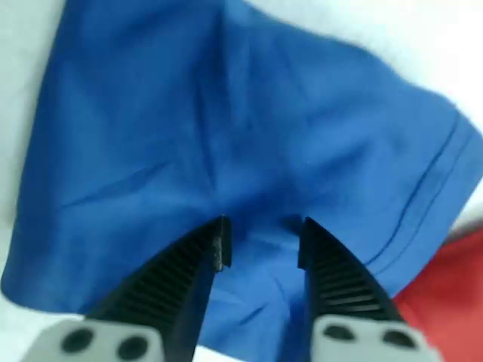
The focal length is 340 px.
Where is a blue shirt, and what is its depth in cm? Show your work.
Position in the image: (226, 128)
Edges: (33, 128), (447, 231)
Apparent size = √((447 − 33)² + (231 − 128)²) = 427 px
True size ≈ 18.7 cm
Depth = focal length × true size ÷ apparent size = 340 × 18.7 ÷ 427 = 14.9 cm
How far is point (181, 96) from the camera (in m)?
0.14
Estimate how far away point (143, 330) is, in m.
0.07
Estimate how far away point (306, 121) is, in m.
0.14
